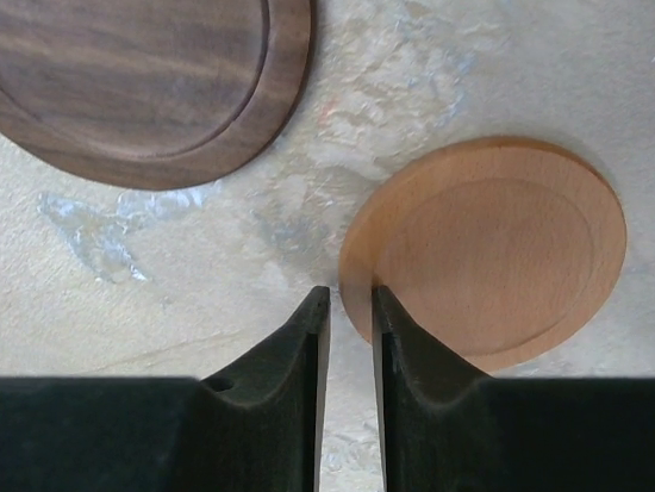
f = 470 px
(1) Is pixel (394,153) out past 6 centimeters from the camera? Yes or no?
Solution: yes
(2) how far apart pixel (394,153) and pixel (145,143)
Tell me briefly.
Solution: Estimated: 6.6 centimeters.
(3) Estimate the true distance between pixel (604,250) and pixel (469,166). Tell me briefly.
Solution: I'd say 5.4 centimeters.
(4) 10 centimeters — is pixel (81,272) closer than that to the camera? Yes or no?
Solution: no
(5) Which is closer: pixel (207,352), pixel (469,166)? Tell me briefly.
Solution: Pixel (469,166) is the nearer one.
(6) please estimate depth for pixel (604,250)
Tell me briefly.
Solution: I'd estimate 14.0 centimeters.
